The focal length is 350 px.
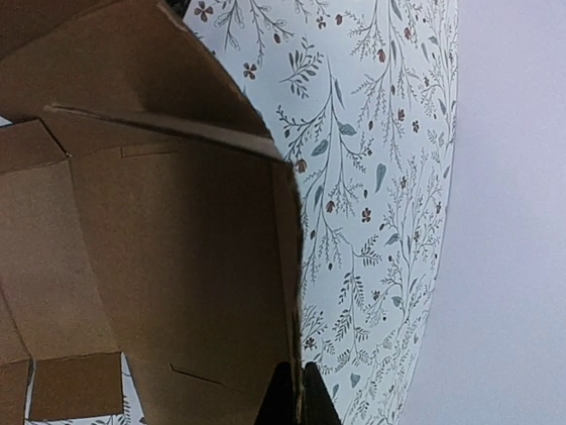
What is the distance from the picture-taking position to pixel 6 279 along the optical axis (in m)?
0.15

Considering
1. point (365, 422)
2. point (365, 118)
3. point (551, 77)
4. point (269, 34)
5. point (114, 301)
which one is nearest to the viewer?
point (114, 301)

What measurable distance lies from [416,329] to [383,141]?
324 millimetres

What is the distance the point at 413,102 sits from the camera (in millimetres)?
387

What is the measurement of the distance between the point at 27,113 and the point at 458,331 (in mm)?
593

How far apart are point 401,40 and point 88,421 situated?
474 mm

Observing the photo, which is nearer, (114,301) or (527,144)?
(114,301)

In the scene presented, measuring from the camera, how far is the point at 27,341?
0.517 ft

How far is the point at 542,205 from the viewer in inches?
15.49

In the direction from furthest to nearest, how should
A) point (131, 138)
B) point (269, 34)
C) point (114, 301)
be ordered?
point (269, 34) → point (114, 301) → point (131, 138)

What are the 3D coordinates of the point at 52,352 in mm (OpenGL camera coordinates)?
(-142, -88, -168)

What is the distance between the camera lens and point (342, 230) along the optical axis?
32.9 centimetres

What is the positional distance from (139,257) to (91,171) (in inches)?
1.99

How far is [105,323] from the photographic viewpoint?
0.18 m

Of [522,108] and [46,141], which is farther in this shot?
[522,108]

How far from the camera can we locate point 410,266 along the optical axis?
44.3cm

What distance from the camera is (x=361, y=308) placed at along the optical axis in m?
0.38

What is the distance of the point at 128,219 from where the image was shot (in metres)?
0.15

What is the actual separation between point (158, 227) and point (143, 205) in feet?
0.04

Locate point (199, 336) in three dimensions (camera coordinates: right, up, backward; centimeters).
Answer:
(-4.0, -6.0, -15.5)

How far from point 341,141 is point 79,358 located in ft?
0.90

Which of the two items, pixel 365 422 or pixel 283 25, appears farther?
pixel 365 422

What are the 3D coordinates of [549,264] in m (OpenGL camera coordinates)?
(0.378, -0.079, -0.385)
